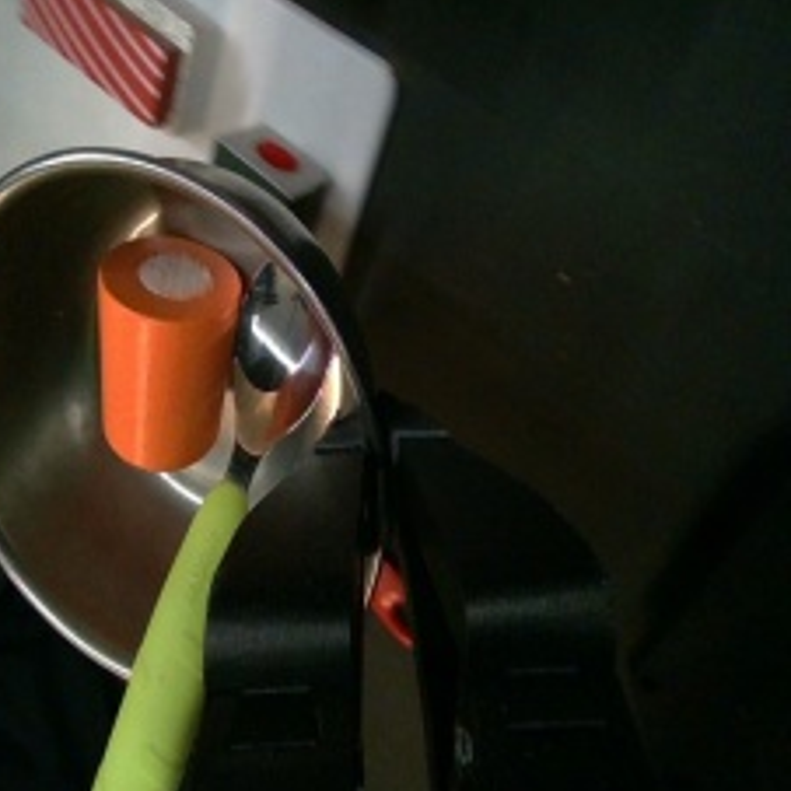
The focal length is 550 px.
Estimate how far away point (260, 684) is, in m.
0.07
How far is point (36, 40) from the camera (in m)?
0.27
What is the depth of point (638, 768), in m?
0.06
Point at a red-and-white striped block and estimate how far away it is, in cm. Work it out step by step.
Location: (71, 12)
Edges: (73, 62), (118, 4)
Size in pixels = sqrt((118 - 73)**2 + (62 - 4)**2) = 73 px
Actual size ~ 2.9 cm
Depth = focal length * actual size / size in pixels = 550 * 2.9 / 73 = 21.8 cm
